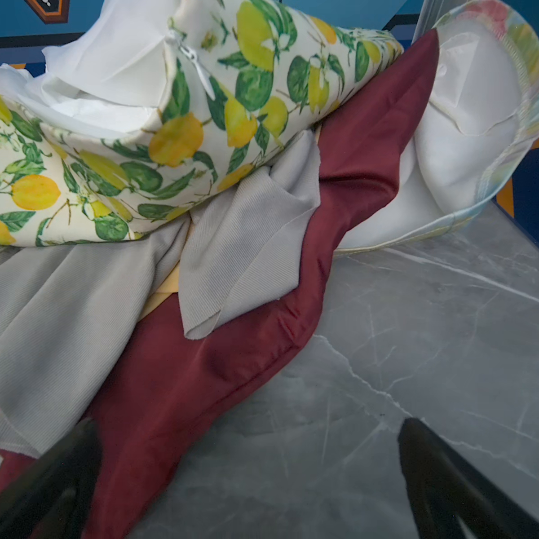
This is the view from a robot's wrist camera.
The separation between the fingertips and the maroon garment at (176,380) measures 7.4 centimetres.
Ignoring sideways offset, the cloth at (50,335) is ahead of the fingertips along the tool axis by 6.0 centimetres.
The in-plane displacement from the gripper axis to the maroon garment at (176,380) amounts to 3.6 centimetres to the left and 3.6 centimetres down.
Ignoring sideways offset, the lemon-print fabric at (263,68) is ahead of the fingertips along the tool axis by 9.7 centimetres.
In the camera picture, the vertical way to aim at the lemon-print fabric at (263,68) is up.
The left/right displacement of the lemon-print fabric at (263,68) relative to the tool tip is 0.9 centimetres to the right.
